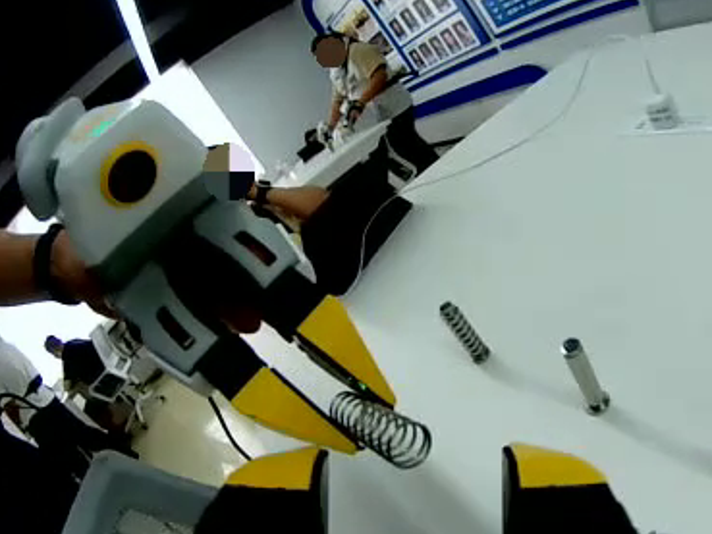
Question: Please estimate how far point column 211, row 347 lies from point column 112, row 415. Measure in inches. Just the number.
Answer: 167.6

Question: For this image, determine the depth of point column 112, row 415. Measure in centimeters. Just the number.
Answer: 334.8

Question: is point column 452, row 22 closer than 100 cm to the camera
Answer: nope

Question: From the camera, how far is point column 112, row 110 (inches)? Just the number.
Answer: 5.5

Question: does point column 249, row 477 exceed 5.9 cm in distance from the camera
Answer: yep

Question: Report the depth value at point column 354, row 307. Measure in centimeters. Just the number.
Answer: 53.2

